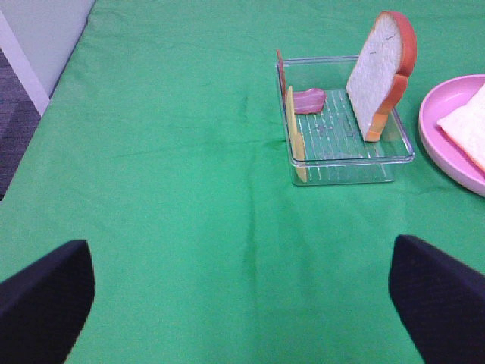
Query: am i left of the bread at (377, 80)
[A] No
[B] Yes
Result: [B]
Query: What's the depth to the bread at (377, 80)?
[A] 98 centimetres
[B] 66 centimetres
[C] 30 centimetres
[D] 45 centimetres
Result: [D]
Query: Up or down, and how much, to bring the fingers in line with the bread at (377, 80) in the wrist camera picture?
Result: 1 centimetre up
